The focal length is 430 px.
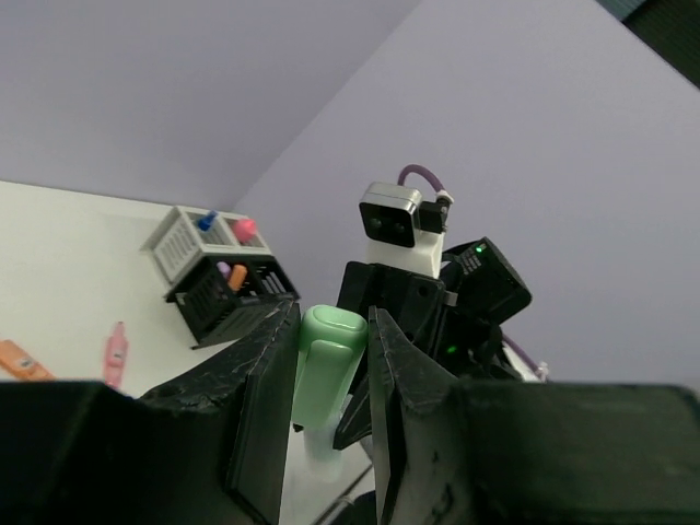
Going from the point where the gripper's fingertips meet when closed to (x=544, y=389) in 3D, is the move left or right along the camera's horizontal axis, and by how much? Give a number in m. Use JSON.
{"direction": "right", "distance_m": 0.022}

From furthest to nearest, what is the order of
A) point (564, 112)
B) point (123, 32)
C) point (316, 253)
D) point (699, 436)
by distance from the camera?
point (316, 253)
point (564, 112)
point (123, 32)
point (699, 436)

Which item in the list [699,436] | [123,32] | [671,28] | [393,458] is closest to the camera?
[699,436]

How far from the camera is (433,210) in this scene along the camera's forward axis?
298mm

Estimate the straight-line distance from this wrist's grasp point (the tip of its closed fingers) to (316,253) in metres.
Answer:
0.864

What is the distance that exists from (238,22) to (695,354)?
0.917 m

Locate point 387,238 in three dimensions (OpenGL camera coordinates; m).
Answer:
(0.028, 0.021, -0.323)

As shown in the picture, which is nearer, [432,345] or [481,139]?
[432,345]

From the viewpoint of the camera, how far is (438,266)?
1.057 ft

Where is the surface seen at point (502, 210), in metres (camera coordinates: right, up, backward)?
(0.292, 0.107, -0.821)

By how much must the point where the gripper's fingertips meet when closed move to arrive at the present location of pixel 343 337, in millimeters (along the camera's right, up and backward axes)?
(4, -5, 16)

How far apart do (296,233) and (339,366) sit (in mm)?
910

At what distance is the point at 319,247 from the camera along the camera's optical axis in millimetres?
1004

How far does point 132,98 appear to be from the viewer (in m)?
0.693

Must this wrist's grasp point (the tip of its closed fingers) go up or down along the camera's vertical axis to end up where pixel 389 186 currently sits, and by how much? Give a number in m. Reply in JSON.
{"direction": "up", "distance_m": 0.074}

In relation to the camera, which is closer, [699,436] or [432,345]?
[699,436]

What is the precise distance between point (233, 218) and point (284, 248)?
0.218 meters

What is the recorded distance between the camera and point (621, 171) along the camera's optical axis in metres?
0.731

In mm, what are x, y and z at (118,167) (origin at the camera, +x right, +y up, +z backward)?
(-430, 184, -793)

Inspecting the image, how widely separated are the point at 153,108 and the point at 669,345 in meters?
0.956

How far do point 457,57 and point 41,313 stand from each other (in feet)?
2.768

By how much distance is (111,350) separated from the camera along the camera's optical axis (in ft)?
1.991

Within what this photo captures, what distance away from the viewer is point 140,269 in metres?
0.764

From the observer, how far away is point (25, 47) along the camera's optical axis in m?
0.546

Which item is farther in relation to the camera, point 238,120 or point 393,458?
point 238,120

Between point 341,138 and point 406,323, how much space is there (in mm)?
765

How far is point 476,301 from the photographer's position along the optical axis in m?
0.360
